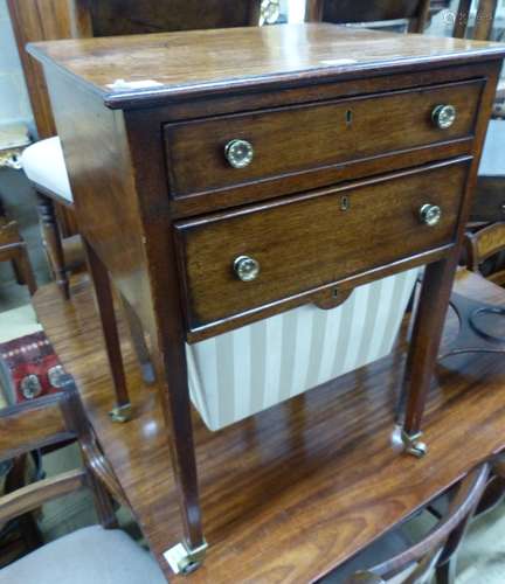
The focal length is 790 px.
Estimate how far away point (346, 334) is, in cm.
135.5
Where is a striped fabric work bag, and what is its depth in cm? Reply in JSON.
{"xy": [293, 350], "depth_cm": 129.9}
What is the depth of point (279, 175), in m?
0.99
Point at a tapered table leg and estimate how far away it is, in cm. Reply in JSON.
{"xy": [426, 347], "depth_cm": 127.1}
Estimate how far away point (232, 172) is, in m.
0.96
